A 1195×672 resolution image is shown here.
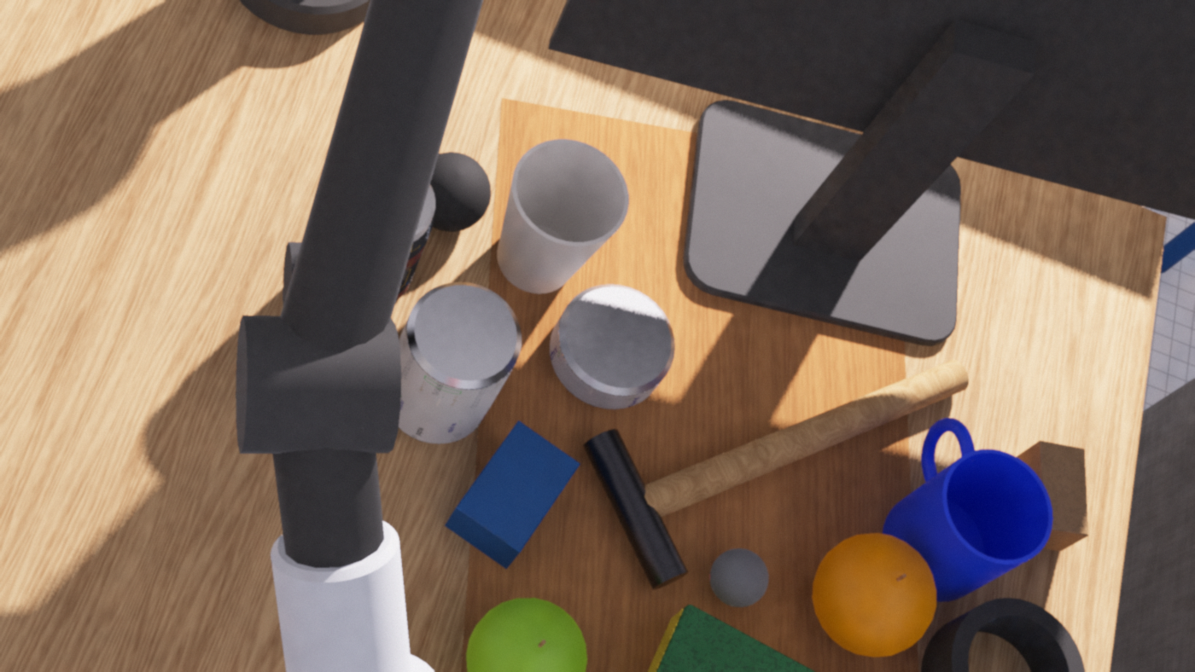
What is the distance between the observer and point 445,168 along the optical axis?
1.175 meters

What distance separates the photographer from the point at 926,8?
3.451 ft

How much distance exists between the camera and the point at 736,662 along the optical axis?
3.638ft

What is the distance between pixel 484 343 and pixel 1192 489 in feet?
2.629

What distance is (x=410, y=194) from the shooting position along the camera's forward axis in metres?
0.628

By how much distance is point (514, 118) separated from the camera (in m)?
1.271

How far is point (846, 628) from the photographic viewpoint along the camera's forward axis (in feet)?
3.681

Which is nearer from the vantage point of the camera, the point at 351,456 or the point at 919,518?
the point at 351,456

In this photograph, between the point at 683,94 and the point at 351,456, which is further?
the point at 683,94

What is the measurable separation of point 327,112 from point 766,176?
0.337m

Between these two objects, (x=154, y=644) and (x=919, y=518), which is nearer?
(x=154, y=644)

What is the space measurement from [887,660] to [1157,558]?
511mm

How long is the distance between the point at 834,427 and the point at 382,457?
323mm

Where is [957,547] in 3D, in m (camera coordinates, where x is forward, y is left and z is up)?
(1.126, -0.240, -0.141)

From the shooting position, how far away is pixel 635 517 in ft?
3.747

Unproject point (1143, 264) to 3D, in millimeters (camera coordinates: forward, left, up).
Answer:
(1378, -445, 58)

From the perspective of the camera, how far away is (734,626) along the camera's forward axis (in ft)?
3.794
